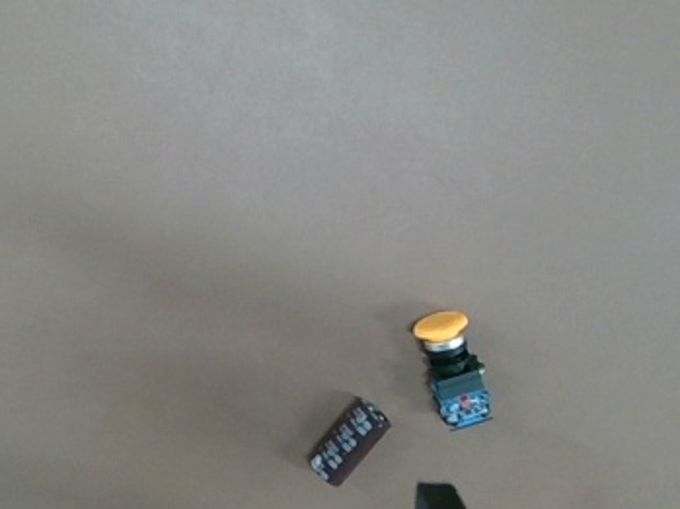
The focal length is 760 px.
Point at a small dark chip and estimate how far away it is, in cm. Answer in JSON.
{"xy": [359, 428], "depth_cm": 54.4}
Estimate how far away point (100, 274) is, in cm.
56.0
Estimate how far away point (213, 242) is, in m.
0.556
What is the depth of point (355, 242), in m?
0.554
